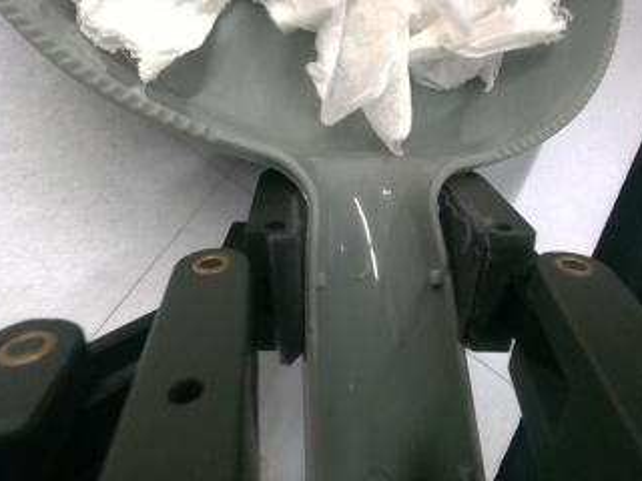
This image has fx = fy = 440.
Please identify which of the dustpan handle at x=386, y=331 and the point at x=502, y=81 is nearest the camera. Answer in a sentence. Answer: Between the dustpan handle at x=386, y=331 and the point at x=502, y=81, the one more in the foreground is the dustpan handle at x=386, y=331.
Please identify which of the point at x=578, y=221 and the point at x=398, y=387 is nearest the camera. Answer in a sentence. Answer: Between the point at x=578, y=221 and the point at x=398, y=387, the one more in the foreground is the point at x=398, y=387.
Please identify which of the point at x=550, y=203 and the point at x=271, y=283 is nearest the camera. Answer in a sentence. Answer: Between the point at x=550, y=203 and the point at x=271, y=283, the one more in the foreground is the point at x=271, y=283.
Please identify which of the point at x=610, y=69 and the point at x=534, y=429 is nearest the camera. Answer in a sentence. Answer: Between the point at x=610, y=69 and the point at x=534, y=429, the one more in the foreground is the point at x=534, y=429.
